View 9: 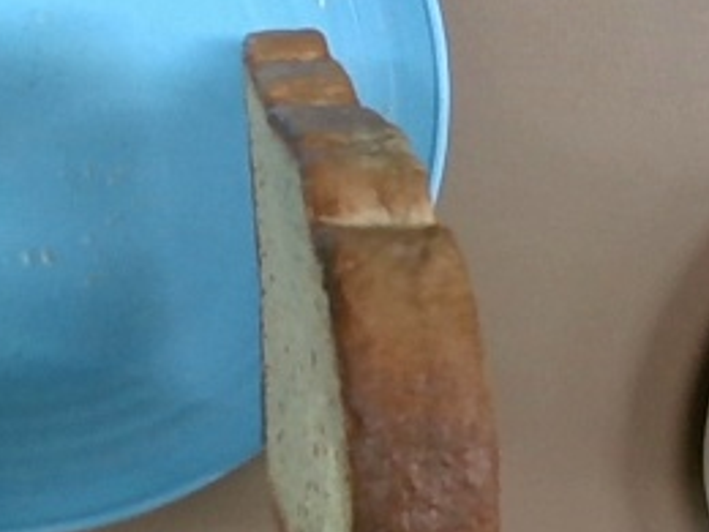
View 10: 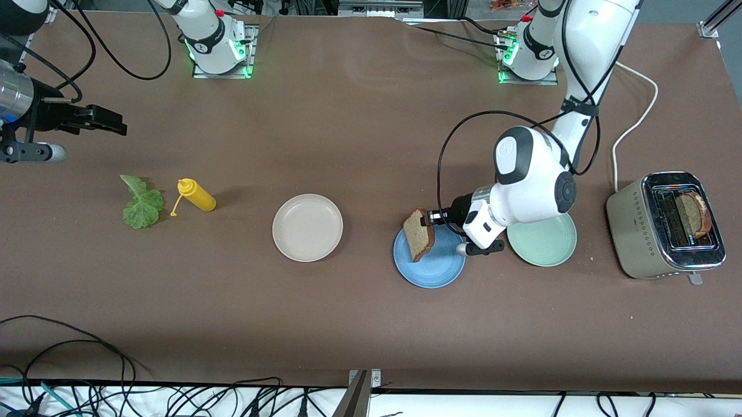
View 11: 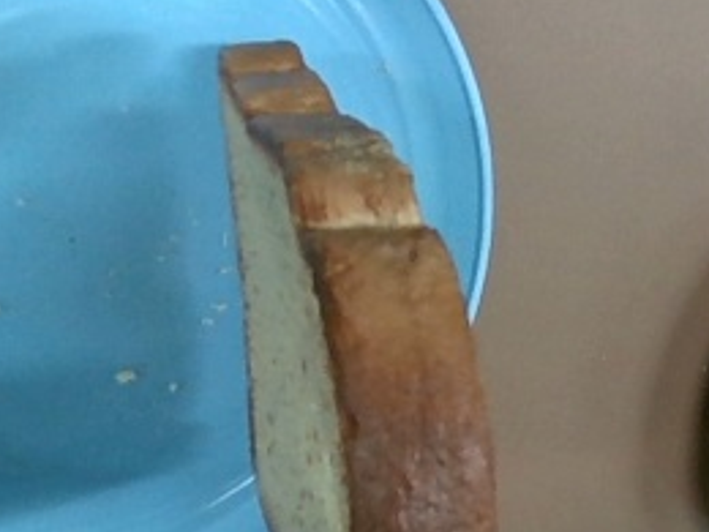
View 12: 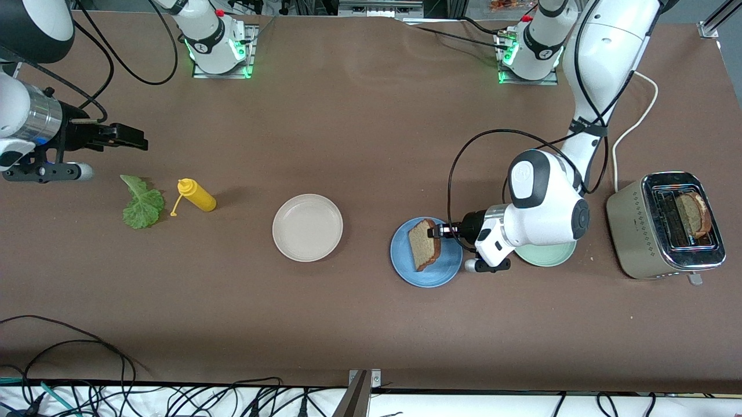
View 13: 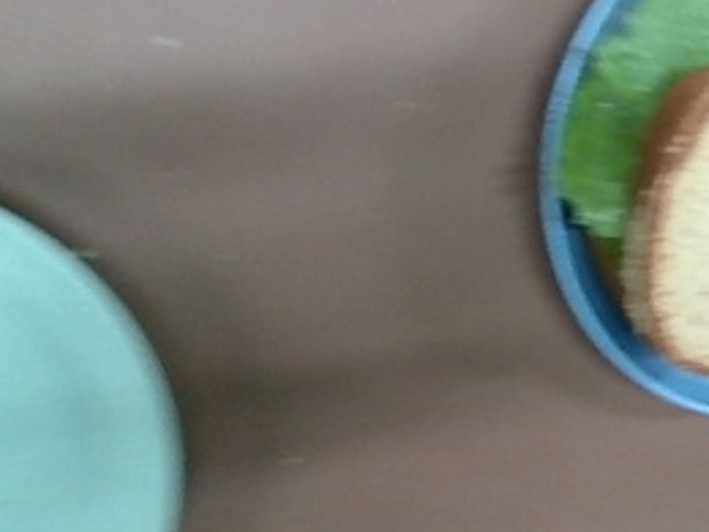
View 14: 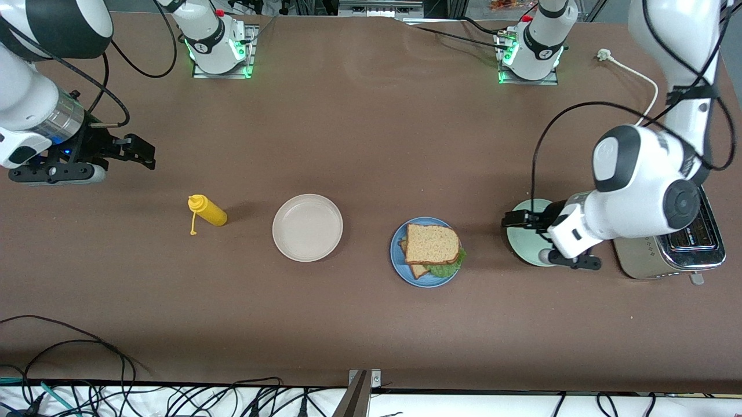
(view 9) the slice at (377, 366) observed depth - 0.125 m
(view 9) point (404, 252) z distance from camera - 0.132 m
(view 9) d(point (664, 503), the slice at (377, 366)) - 0.328 m
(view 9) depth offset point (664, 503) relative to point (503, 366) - 0.060 m
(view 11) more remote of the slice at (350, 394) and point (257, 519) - point (257, 519)
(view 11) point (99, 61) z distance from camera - 0.248 m
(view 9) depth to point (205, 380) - 0.294 m
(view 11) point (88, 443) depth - 0.274 m
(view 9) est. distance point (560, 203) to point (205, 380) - 0.131 m
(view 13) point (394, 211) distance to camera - 0.367 m
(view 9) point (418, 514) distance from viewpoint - 0.126 m
